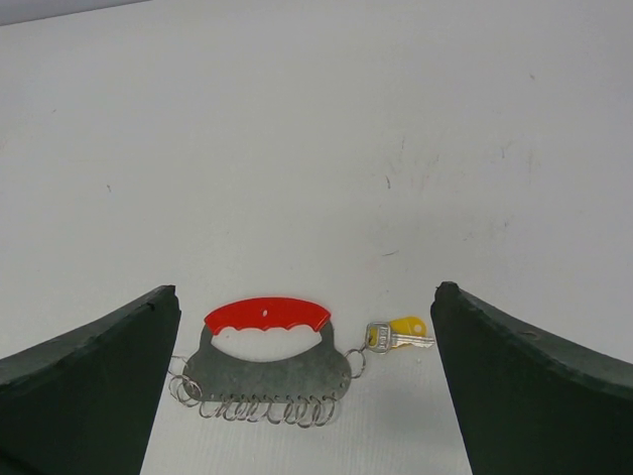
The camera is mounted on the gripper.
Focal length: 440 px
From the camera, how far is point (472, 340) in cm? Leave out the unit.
11.4
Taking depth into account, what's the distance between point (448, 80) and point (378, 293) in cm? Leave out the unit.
22.7
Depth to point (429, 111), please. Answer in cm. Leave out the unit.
42.7
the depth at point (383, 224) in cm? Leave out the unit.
39.7
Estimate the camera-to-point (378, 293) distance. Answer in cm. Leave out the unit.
37.6
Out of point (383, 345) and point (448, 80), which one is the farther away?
point (448, 80)
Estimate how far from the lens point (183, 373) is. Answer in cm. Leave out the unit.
39.6
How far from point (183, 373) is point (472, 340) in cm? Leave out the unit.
34.0
